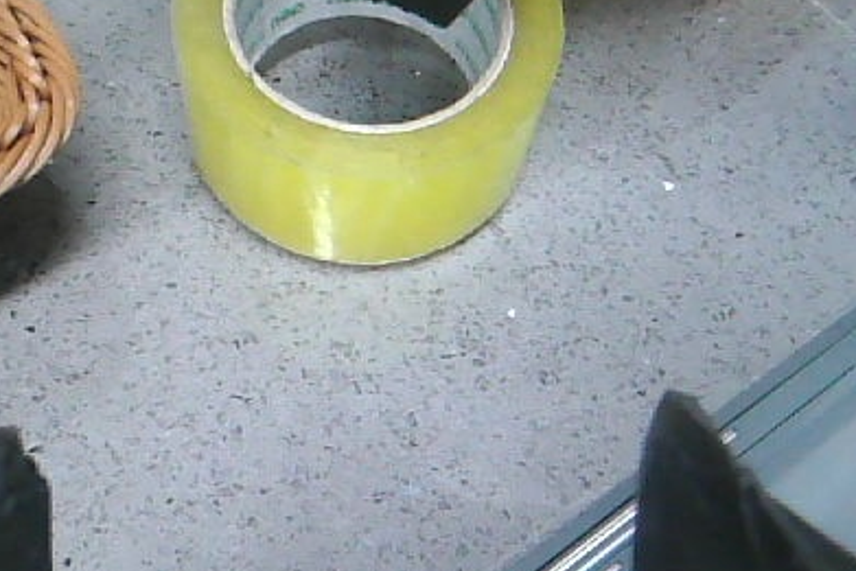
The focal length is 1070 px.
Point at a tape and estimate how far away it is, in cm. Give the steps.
Position in the image: (336, 191)
Edges: (174, 3), (528, 143)
Span in pixels = √((528 - 174)² + (143 - 3)²) = 381 px
Physical span ≈ 11.0 cm
Distance from the camera = focal length · physical span / span in pixels = 1070 · 11.0 / 381 = 30.9 cm
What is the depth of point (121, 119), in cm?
35.3
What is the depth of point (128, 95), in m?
0.359
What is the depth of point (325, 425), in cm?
30.0
